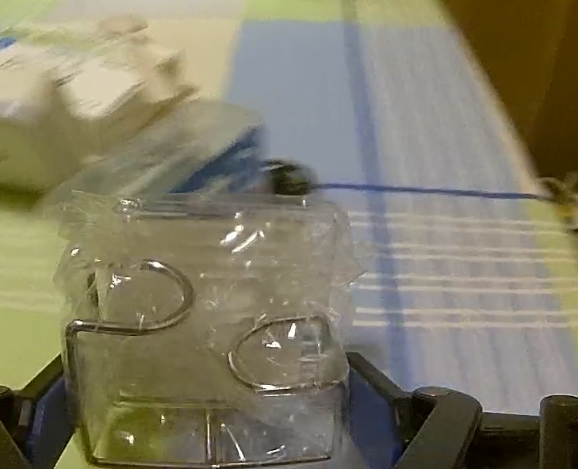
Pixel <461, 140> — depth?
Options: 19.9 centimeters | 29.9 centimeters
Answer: 29.9 centimeters
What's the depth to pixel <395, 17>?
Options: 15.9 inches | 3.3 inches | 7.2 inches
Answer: 15.9 inches
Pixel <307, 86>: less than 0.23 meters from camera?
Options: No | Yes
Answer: No
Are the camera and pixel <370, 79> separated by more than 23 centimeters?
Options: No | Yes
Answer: Yes
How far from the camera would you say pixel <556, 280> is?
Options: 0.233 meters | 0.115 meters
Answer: 0.233 meters
